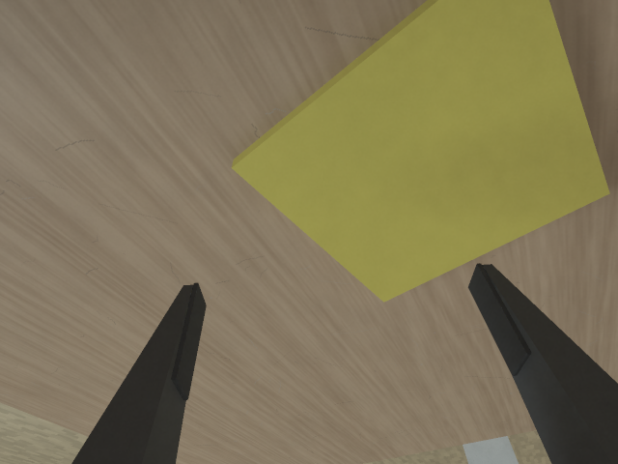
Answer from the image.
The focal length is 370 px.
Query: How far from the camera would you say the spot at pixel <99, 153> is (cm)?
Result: approximately 13.9 cm
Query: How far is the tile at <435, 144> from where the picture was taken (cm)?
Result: approximately 13.4 cm
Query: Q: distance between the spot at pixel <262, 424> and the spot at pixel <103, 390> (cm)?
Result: approximately 13.0 cm
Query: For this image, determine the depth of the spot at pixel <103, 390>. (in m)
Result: approximately 0.264 m
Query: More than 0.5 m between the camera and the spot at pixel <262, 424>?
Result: no
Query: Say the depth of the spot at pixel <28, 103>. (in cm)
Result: approximately 12.5 cm
